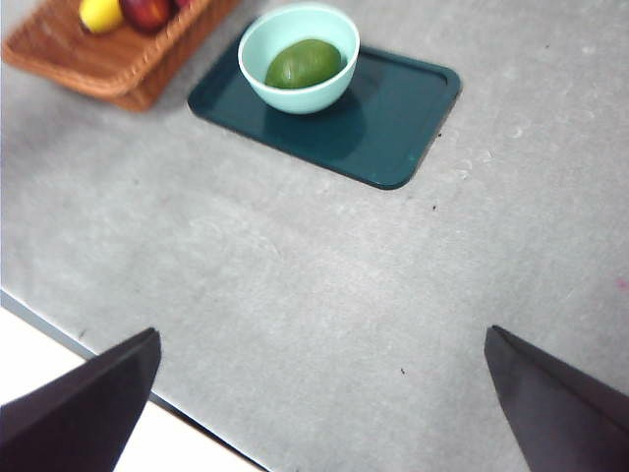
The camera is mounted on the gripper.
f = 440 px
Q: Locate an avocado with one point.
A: <302, 63>
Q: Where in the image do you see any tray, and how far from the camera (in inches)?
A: <393, 117>, 17.9 inches
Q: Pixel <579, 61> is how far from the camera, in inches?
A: 18.3
